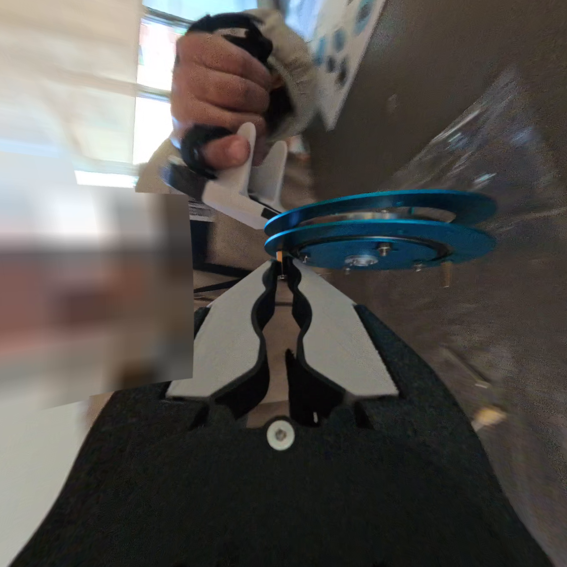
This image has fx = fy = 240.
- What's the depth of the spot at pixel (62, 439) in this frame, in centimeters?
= 87.8
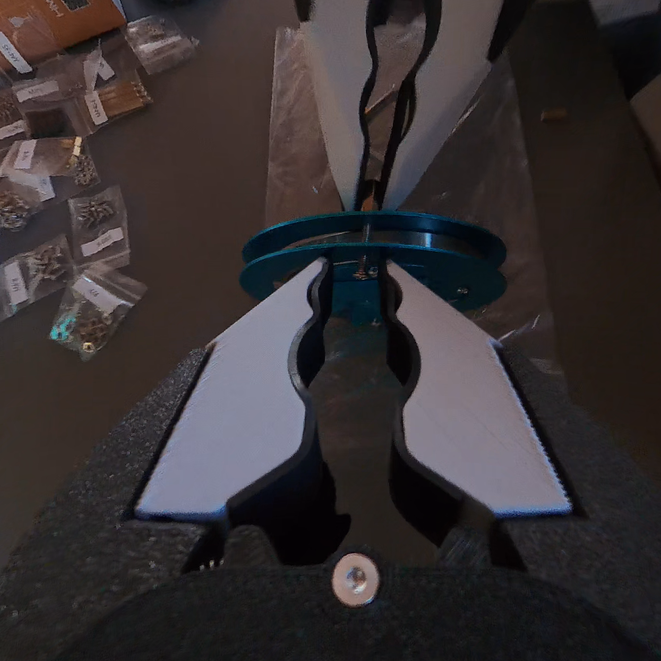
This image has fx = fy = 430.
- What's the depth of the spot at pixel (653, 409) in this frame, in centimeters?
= 22.2
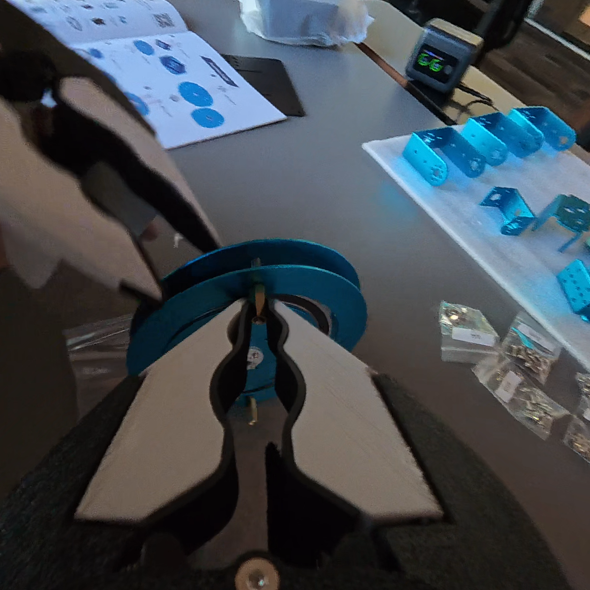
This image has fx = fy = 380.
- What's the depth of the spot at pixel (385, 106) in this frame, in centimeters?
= 52.6
